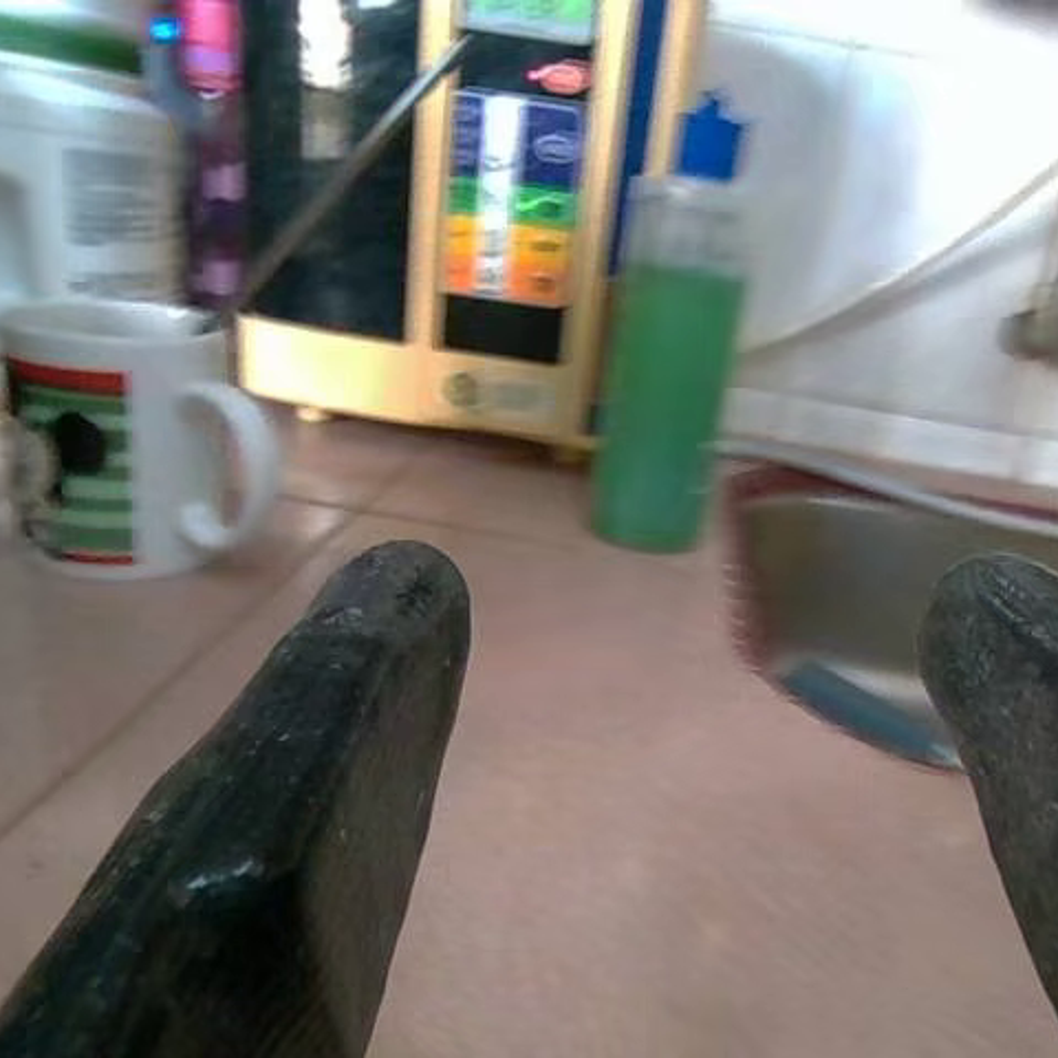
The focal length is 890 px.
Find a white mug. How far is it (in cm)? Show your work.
Location: (120, 386)
Opposite edges: (14, 447), (268, 423)
Span in pixels = sqrt((268 - 14)^2 + (447 - 423)^2) = 255 px
Physical span ≈ 8.9 cm
Depth = focal length * physical span / span in pixels = 890 * 8.9 / 255 = 31.1 cm
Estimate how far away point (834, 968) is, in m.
0.212
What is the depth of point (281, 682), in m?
0.072
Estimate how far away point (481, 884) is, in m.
0.221
